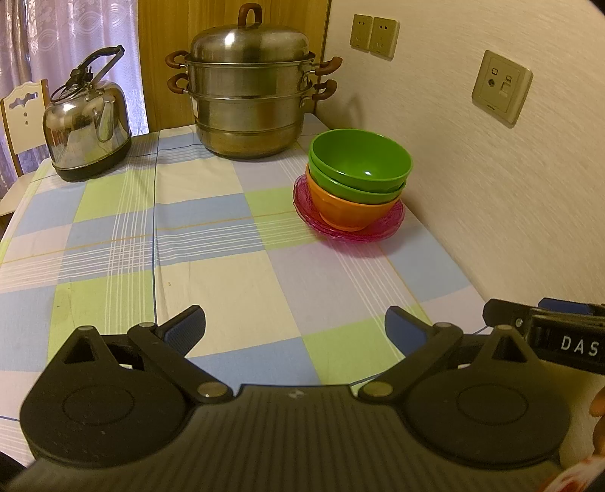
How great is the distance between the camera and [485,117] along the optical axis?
0.32 m

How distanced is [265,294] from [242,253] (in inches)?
3.19

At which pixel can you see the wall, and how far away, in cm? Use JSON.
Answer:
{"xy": [492, 170], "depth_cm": 33.6}

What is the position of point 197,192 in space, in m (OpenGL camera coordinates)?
(-0.185, 0.087, -0.509)

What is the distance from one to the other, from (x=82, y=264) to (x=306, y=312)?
14.16 inches

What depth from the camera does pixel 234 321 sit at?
1.100ft

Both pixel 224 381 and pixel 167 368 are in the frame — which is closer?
pixel 167 368

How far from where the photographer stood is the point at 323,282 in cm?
38.8

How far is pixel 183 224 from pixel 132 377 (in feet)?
1.38

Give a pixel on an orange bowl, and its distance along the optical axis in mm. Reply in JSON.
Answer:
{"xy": [352, 210], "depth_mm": 374}

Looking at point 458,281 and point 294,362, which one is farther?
point 458,281

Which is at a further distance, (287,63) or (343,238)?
(287,63)

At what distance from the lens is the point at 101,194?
48.4 centimetres

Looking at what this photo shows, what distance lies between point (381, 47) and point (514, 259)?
1.578 feet

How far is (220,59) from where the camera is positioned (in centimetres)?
44.0

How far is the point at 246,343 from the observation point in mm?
316

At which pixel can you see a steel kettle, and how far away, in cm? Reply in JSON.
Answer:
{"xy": [87, 121], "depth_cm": 44.0}

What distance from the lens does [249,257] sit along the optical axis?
40.9 cm

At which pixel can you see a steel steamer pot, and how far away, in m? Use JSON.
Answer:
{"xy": [250, 98], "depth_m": 0.488}

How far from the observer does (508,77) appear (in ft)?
0.83

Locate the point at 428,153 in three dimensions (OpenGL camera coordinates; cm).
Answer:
(24.1, 15.3, -45.6)

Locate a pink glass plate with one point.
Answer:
(382, 231)
